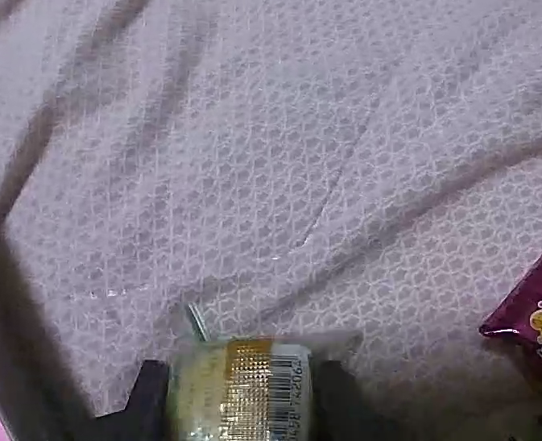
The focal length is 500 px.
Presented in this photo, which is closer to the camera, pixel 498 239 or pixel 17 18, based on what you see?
pixel 498 239

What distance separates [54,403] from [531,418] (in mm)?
126

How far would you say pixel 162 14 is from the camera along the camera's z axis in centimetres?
17.1

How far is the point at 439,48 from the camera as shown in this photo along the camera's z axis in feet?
0.495

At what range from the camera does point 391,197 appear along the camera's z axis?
0.129m

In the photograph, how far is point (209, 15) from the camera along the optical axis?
0.170 metres

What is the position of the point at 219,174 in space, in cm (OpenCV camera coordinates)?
(-1.5, -1.3, 14.3)

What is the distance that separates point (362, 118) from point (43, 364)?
0.117 m

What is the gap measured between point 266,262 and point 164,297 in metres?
0.029

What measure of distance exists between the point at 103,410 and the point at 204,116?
0.092 m

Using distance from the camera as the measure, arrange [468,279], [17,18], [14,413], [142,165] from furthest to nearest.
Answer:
1. [17,18]
2. [142,165]
3. [468,279]
4. [14,413]

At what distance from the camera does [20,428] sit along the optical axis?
9.5 cm

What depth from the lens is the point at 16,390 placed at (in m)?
0.106

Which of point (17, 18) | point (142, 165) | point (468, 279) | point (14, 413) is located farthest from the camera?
point (17, 18)

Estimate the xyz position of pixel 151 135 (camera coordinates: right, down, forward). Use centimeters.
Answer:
(-3.7, -2.7, 15.0)

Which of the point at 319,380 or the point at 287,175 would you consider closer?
the point at 319,380

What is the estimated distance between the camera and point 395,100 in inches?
5.70

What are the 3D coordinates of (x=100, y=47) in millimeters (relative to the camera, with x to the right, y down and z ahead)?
(-60, -63, 164)

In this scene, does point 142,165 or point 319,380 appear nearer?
point 319,380

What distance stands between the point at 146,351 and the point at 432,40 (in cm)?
13.3

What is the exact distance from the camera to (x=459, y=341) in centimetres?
11.7

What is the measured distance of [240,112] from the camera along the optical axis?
152 millimetres

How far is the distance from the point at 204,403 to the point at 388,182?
73mm
